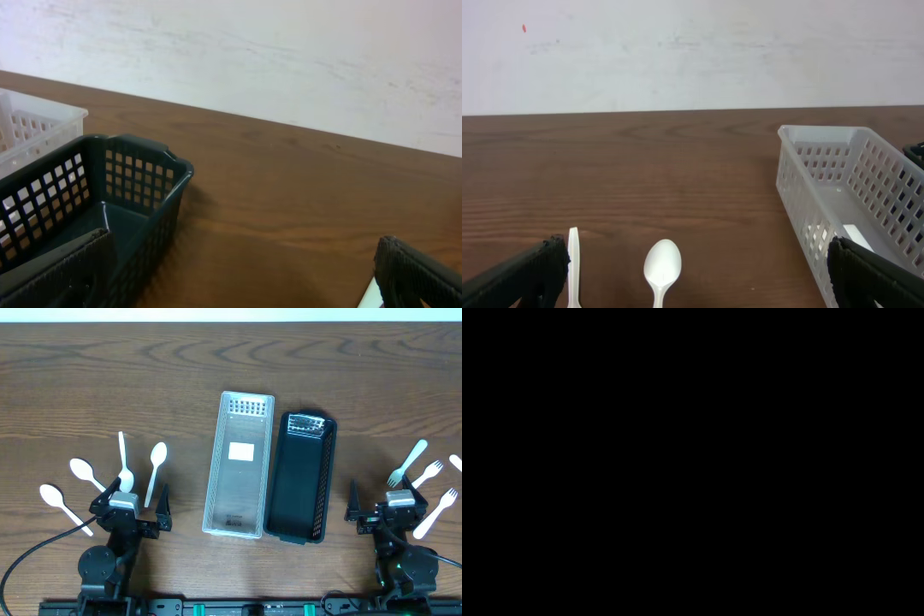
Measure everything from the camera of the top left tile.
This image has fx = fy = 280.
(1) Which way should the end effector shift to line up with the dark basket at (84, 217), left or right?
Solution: left
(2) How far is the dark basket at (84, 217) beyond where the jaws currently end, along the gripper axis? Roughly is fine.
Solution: ~0.17m
